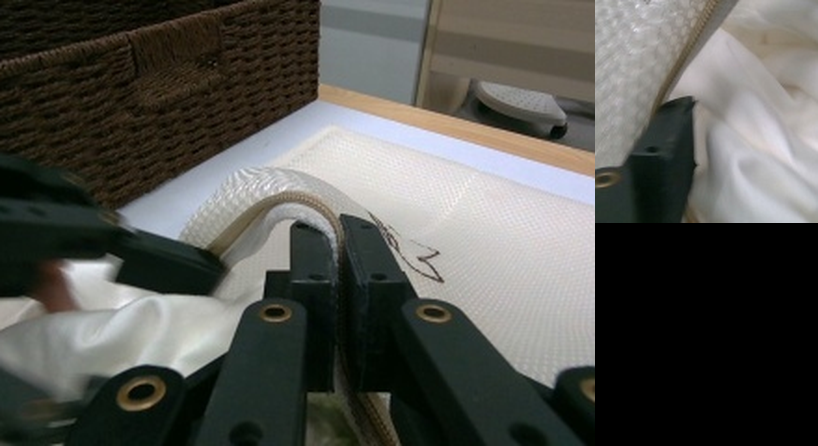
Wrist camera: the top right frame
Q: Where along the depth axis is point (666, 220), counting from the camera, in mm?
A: Estimated at 71 millimeters.
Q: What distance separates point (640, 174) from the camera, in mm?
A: 72 millimeters or so.
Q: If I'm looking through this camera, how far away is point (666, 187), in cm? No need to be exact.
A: Somewhere near 7 centimeters.
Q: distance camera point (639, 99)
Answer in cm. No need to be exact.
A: It's roughly 10 centimeters from the lens.
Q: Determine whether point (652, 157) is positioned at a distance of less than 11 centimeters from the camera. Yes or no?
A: yes
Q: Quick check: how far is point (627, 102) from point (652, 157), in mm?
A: ~31 millimeters
